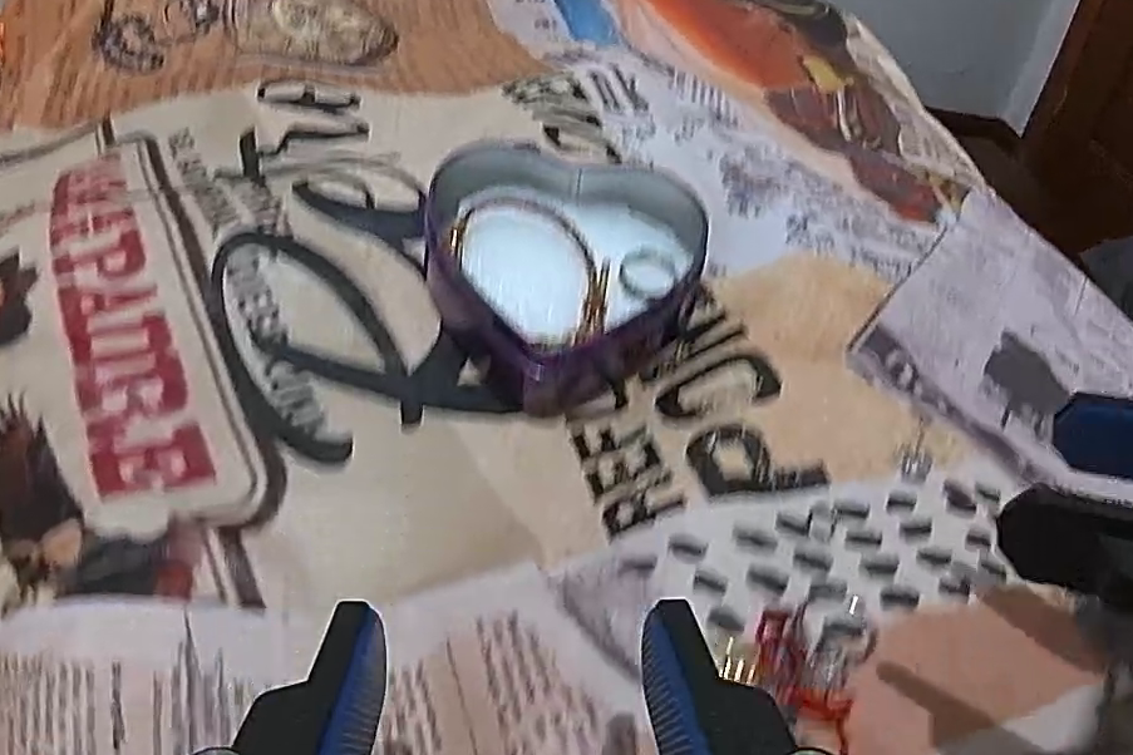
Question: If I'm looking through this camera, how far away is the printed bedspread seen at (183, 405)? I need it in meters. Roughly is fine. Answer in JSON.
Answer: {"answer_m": 0.23}

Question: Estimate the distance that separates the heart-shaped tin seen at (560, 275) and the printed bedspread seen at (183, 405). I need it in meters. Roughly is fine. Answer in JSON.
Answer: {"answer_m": 0.13}

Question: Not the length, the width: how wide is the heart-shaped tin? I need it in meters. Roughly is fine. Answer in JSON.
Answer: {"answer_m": 0.09}

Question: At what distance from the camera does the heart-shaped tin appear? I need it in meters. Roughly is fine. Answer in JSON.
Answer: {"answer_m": 0.26}

